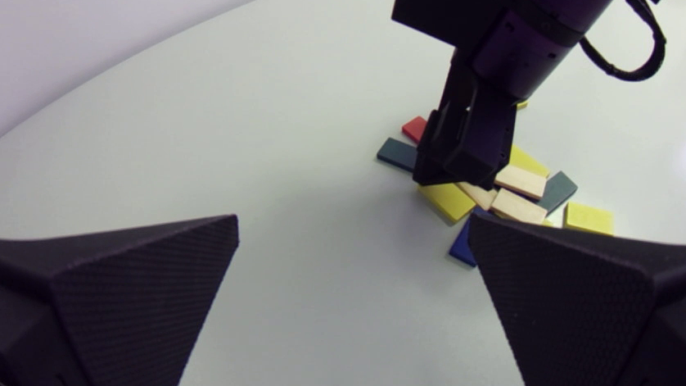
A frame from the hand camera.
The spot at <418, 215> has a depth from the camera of 26.8cm.
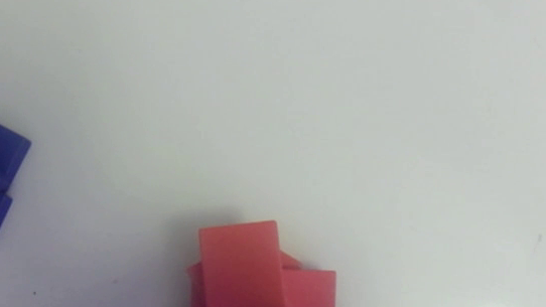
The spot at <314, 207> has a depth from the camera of 14.7cm.
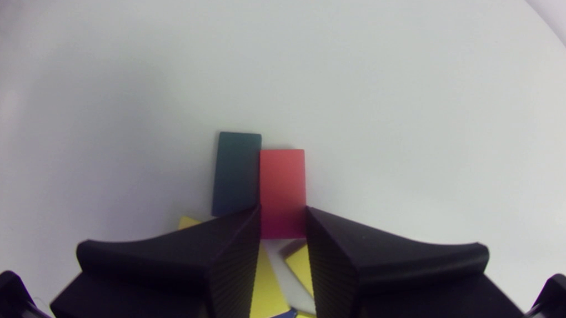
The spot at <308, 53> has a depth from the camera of 14.0cm.
